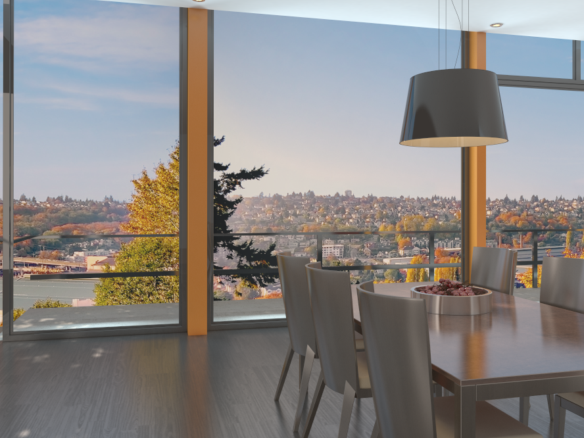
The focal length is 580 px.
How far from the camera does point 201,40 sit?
18.4 feet

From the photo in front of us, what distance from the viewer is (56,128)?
5.51m

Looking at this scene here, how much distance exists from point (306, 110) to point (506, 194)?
2.52 m

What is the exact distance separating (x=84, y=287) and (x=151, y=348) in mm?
1001

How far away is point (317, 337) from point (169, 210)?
3.26 meters

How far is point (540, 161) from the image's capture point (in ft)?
22.0

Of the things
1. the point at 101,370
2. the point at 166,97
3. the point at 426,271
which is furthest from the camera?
the point at 426,271

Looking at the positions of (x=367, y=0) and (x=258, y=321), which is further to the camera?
(x=258, y=321)

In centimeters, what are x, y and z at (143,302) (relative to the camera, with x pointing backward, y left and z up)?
(-574, 145, -81)

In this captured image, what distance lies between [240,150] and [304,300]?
287cm

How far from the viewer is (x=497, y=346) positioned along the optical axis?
2298 mm

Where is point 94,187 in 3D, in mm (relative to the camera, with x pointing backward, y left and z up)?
(-5606, 1885, 306)

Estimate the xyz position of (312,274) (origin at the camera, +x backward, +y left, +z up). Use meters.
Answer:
(-2.79, -0.10, -0.26)

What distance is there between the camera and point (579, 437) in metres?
3.18

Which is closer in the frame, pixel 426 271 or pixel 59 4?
pixel 59 4

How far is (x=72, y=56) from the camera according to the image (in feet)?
18.1

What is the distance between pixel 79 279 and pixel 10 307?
25.1 inches

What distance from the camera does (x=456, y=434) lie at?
1903 mm

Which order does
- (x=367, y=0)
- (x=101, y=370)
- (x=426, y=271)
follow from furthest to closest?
(x=426, y=271) > (x=367, y=0) > (x=101, y=370)

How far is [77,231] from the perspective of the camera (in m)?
5.58

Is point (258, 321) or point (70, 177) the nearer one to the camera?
point (70, 177)

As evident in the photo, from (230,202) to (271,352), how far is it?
164cm

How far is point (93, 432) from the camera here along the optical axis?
3309 mm
